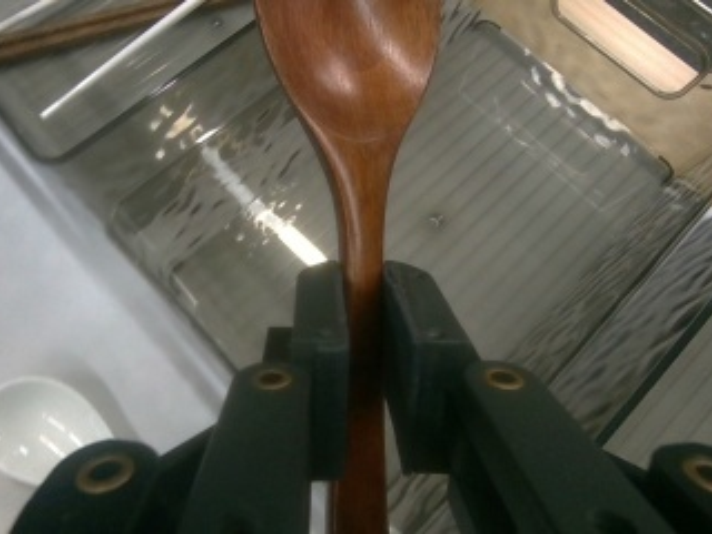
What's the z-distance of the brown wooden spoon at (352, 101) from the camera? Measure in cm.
About 7.7 cm.
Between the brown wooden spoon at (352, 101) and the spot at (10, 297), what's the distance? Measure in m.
About 0.237 m apart.
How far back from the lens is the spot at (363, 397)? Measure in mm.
I'd say 89 mm.
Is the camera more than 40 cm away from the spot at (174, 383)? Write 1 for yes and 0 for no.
0
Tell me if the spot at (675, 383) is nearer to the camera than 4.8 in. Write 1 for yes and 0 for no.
0
